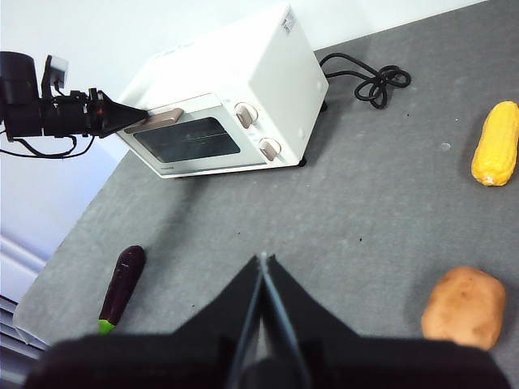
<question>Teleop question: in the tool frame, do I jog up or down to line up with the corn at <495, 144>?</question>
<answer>You'd move down.</answer>
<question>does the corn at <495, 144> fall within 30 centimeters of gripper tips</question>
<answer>No.</answer>
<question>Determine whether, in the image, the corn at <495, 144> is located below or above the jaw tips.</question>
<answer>In the image, the corn at <495, 144> is above the jaw tips.</answer>
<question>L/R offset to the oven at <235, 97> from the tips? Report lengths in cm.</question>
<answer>That's 4.3 centimeters to the left.</answer>
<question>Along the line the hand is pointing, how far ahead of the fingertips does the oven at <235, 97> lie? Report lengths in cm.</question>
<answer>Roughly 42.6 centimeters.</answer>
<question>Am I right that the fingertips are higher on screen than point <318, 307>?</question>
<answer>Yes.</answer>
